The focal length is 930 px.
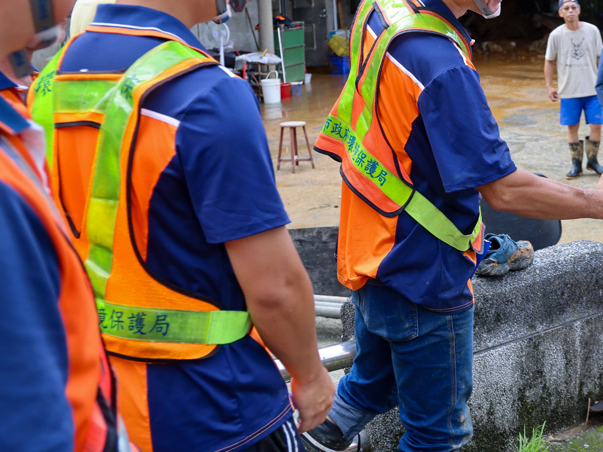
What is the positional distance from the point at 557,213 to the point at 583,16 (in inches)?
957

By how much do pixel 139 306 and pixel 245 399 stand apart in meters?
0.29

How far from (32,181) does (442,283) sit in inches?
74.0

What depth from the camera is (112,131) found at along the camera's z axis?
1896mm

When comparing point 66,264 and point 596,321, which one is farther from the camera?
point 596,321

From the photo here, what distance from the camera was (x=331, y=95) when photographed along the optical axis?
58.7ft

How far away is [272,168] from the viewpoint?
1697 millimetres

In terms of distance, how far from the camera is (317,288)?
5.28 metres

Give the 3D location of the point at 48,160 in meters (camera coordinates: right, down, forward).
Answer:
(-0.53, -0.15, 2.11)

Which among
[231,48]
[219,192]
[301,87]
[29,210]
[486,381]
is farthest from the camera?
[301,87]

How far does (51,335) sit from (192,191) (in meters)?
0.81

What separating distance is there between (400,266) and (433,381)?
39 cm

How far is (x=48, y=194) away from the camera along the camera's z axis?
3.84 feet

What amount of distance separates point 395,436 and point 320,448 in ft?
1.52

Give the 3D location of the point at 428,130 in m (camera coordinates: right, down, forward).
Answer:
(0.37, -0.28, 2.70)

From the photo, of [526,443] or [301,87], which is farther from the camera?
[301,87]

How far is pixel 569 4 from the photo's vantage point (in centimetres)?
991

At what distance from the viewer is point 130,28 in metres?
1.98

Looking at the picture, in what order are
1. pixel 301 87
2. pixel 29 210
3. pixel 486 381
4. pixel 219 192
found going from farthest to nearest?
pixel 301 87
pixel 486 381
pixel 219 192
pixel 29 210

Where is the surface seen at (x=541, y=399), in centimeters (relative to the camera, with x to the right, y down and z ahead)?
(105, 76, 407)

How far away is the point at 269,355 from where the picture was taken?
210cm

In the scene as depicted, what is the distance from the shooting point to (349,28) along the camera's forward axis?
22533 mm

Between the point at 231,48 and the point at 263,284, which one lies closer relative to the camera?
the point at 263,284
